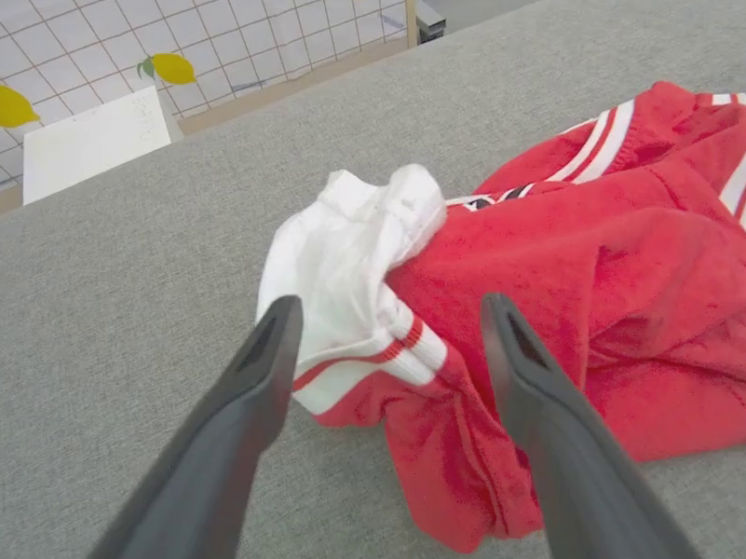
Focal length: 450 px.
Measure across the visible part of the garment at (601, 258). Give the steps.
Real size: about 15.2 cm
Edge pixels: (556, 137), (674, 455)
Apparent size = sqrt((674 - 556)^2 + (455 - 137)^2) = 339 px
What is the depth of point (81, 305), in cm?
24.1
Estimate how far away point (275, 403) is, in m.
0.09
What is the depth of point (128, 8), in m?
0.64
